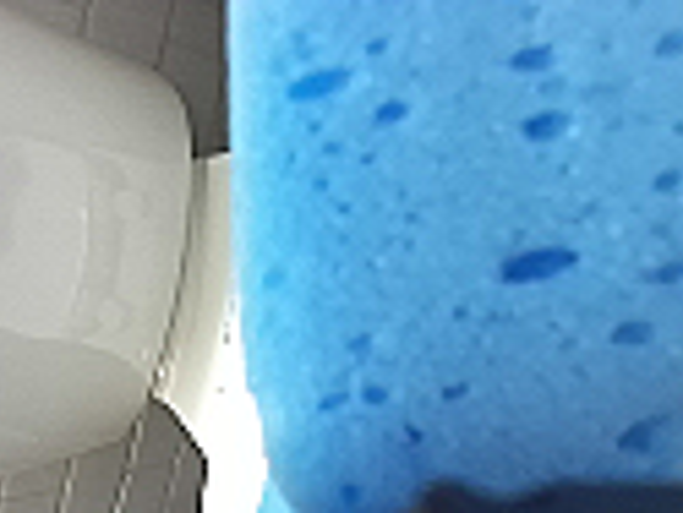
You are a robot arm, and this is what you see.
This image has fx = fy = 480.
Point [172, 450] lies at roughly 701 mm from the camera.
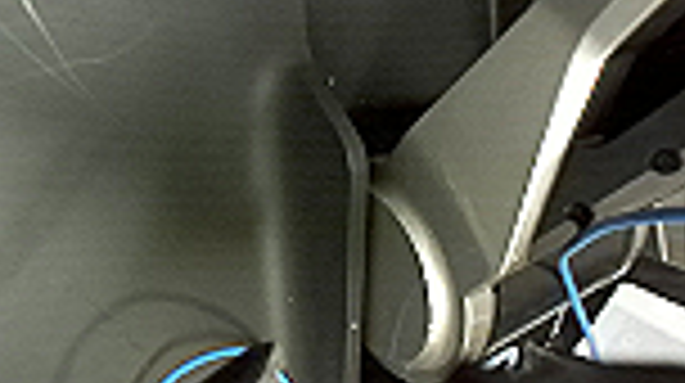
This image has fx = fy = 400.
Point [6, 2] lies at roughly 144 mm from the camera.
